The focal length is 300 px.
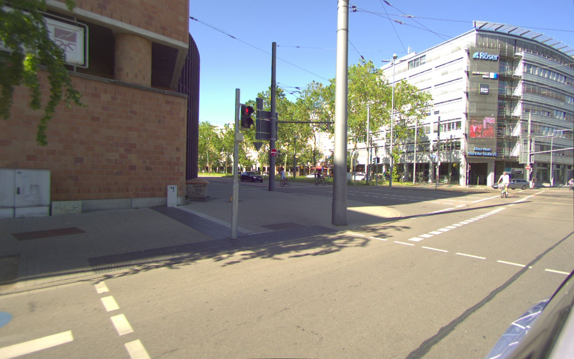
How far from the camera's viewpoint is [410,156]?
59.2m

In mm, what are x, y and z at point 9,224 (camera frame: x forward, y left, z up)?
(7651, 7050, -1202)

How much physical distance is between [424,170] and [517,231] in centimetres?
5524

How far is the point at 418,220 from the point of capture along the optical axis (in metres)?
10.5

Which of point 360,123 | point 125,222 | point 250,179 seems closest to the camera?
point 125,222

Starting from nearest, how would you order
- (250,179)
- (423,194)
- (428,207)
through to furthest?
(428,207) < (423,194) < (250,179)

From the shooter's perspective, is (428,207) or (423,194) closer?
(428,207)

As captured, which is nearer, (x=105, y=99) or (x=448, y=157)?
(x=105, y=99)

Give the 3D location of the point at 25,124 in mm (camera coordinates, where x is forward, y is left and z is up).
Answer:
(9126, 7928, 1543)

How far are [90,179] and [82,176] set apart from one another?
0.26 meters

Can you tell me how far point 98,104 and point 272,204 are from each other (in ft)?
24.9

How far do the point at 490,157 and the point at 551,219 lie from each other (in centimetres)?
4622

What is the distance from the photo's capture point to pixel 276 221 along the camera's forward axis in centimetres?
933

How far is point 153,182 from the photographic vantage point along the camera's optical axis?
38.3ft

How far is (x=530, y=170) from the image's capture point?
5275 cm

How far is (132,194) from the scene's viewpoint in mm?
11187

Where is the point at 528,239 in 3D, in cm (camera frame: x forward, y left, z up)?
(720, -595, -149)

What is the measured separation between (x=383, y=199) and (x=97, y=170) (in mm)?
15054

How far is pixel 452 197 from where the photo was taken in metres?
20.2

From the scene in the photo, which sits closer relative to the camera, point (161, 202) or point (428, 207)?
point (161, 202)

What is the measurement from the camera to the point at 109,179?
1066 centimetres

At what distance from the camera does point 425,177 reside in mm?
59217

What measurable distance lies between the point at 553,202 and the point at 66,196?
2355 centimetres
